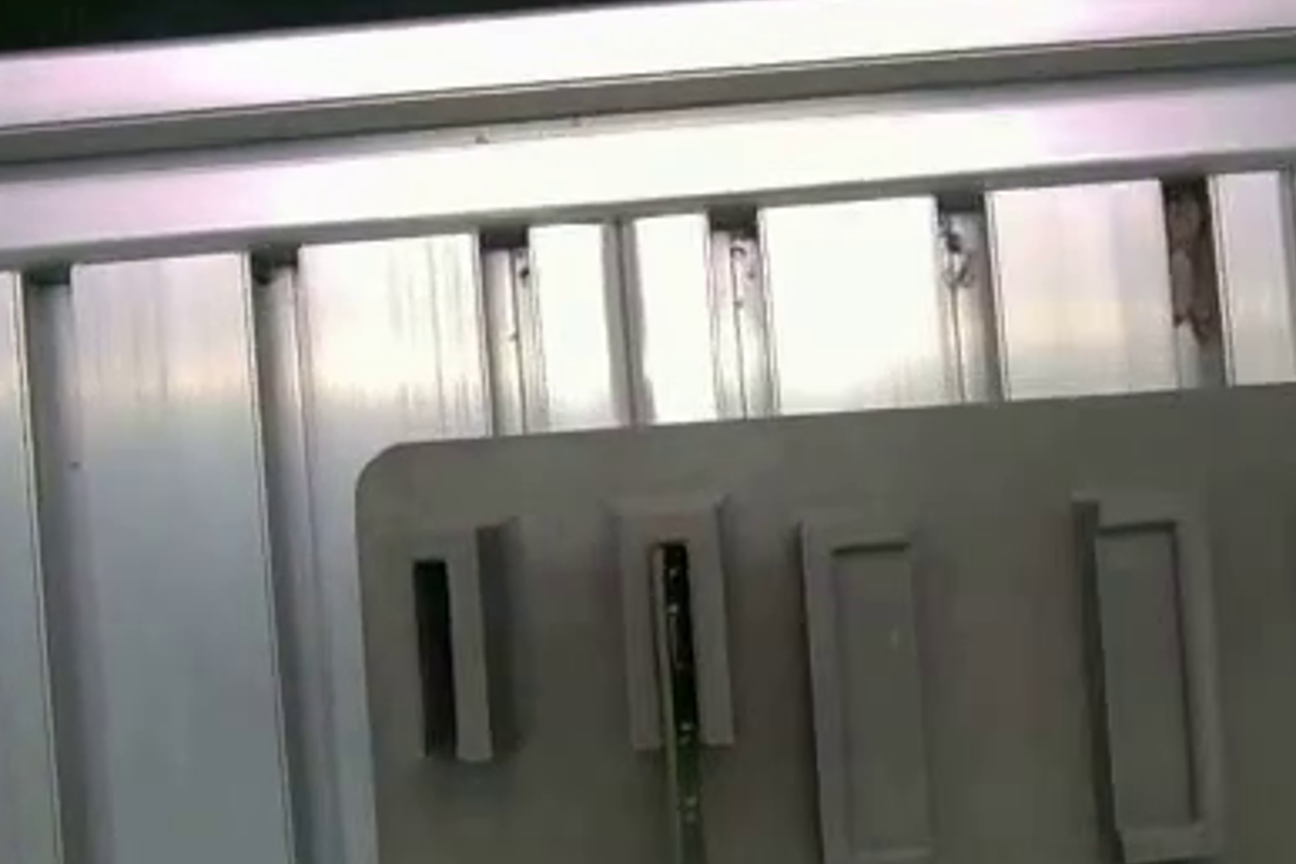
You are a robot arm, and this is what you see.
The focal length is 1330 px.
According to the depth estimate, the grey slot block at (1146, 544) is 21.3 cm from the camera.
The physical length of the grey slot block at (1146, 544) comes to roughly 5.8 cm.
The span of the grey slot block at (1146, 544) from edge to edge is 2.0 cm.
